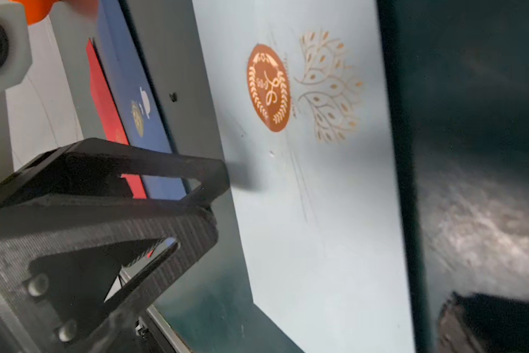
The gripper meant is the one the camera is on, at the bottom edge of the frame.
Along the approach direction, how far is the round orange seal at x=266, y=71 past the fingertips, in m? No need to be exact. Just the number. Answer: 0.07
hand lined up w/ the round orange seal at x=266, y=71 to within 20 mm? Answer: No.
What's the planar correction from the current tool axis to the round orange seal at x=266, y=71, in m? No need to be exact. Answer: left: 0.01, up: 0.04
